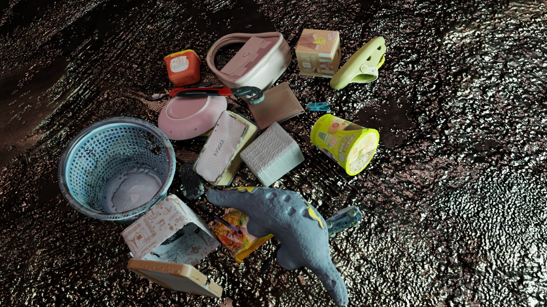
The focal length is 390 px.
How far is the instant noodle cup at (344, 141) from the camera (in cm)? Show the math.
Edge pixels: (312, 127), (372, 157)
True span ≈ 14.9 cm
Span in the image = √((372 - 312)² + (157 - 127)²) = 67 px
Depth = focal length × true span / span in the image = 390 × 14.9 / 67 = 86.7 cm
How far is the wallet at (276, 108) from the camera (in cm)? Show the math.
Edge pixels: (253, 117), (295, 96)
True span ≈ 12.1 cm
Span in the image = √((295 - 253)² + (117 - 96)²) = 47 px
Depth = focal length × true span / span in the image = 390 × 12.1 / 47 = 100.4 cm
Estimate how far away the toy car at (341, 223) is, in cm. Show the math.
Edge pixels: (327, 227), (361, 211)
True span ≈ 7.7 cm
Span in the image = √((361 - 327)² + (227 - 211)²) = 38 px
Depth = focal length × true span / span in the image = 390 × 7.7 / 38 = 79.0 cm
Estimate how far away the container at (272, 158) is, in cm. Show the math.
Edge pixels: (252, 173), (292, 137)
True span ≈ 12.3 cm
Span in the image = √((292 - 252)² + (173 - 137)²) = 54 px
Depth = focal length × true span / span in the image = 390 × 12.3 / 54 = 88.8 cm
